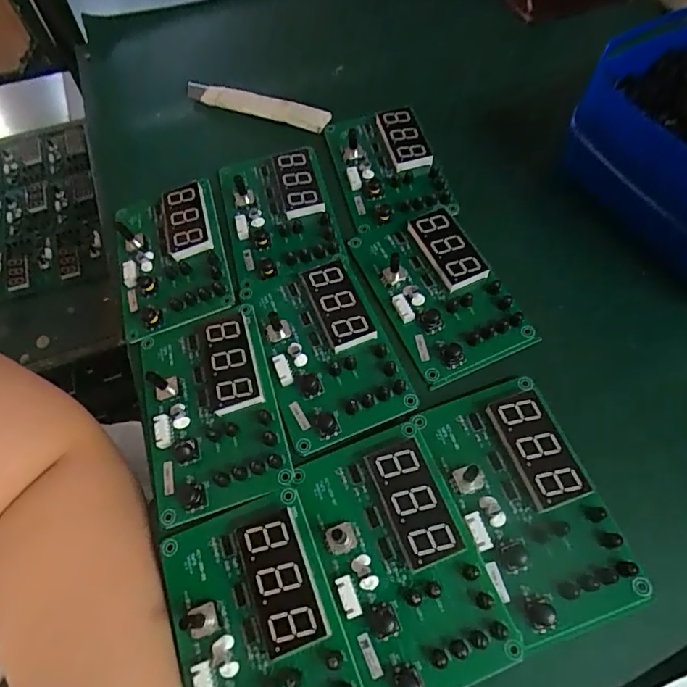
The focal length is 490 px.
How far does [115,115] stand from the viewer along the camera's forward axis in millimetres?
459

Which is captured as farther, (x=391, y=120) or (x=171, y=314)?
(x=391, y=120)

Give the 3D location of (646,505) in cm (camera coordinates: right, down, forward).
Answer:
(16.1, 8.6, 25.7)

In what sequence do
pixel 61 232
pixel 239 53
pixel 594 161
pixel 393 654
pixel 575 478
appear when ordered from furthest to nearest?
pixel 61 232, pixel 239 53, pixel 594 161, pixel 575 478, pixel 393 654

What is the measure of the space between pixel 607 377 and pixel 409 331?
120mm

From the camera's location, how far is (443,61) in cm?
50.3

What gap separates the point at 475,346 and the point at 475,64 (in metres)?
0.359

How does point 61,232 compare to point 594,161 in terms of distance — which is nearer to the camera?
point 594,161

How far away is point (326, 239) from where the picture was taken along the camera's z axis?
0.340 metres

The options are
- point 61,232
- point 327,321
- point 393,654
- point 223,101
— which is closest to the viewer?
point 393,654

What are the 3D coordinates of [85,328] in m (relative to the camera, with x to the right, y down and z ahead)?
(-0.390, -0.022, 0.733)

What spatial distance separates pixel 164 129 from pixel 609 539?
0.462 meters

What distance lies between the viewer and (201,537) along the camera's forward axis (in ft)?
0.823

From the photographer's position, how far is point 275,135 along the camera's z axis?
16.52 inches

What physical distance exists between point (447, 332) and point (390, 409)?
0.065m

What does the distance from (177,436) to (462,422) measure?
6.44 inches

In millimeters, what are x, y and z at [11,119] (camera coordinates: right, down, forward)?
(-1484, -1002, 2168)

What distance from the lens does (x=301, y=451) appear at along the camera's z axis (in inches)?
10.74

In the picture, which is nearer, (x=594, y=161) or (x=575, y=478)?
(x=575, y=478)

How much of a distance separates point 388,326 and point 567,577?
164mm

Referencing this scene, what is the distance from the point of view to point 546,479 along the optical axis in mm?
249

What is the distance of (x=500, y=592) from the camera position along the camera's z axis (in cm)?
23.4

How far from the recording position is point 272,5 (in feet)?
1.611
